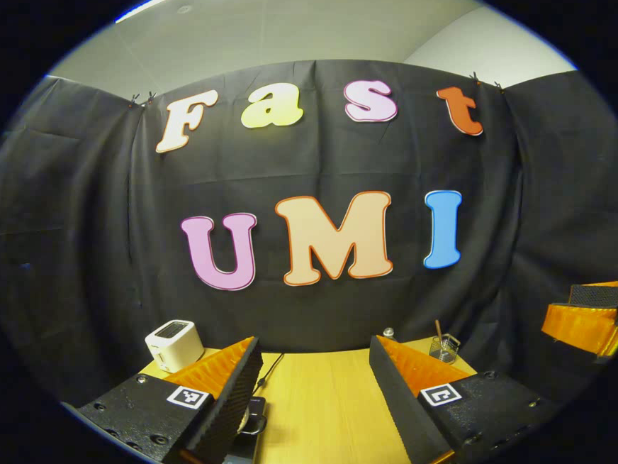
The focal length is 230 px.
<question>closer one? the spot at (198,155) / the spot at (166,342)</question>
<answer>The spot at (166,342).</answer>
<question>Which has the larger depth value, the spot at (183,193) or the spot at (437,216)?</question>
<answer>The spot at (183,193).</answer>
<question>Checking: how far is the spot at (263,152) from the spot at (198,155) (mm)?</question>
<answer>About 254 millimeters.</answer>
<question>Estimate, in the real 3D scene, the distance from the spot at (166,342) to the spot at (183,193). Answer in mm.</question>
<answer>About 586 millimeters.</answer>
<question>How far is the spot at (343,277) from me, looking through this camera (mm)?</question>
<answer>About 688 millimeters.</answer>
<question>How far off is the spot at (263,152) from whoever took this picture (mm)?</question>
<answer>About 681 millimeters.</answer>
<question>How far away from the viewer does the spot at (422,161) sit (mm)?</question>
<answer>About 603 millimeters.</answer>
